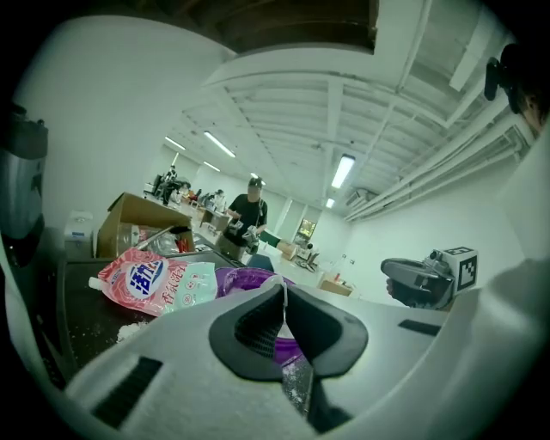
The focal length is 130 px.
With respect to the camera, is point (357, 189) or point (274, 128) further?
point (357, 189)

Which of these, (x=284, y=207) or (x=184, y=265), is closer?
(x=184, y=265)

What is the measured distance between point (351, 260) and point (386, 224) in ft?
5.148

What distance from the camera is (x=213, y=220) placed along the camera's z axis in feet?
14.210

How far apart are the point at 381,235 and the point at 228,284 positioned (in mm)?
3234

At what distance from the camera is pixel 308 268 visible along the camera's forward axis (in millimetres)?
4649

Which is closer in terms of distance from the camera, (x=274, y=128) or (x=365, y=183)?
(x=274, y=128)

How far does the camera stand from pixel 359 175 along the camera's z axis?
7.681ft

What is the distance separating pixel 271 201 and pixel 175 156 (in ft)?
15.088

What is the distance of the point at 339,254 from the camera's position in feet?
14.801

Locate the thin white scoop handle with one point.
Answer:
(284,302)

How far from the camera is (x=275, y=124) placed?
1.983 m

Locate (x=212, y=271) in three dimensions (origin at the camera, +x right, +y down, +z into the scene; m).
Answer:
(-0.184, 0.142, 0.321)

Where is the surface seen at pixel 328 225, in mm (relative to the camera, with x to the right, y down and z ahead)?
(1873, 201, 4788)

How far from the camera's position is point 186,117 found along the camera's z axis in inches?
94.23

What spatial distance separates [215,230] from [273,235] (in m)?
2.320

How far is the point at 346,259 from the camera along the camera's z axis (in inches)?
155.53

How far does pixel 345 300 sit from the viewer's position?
0.072m
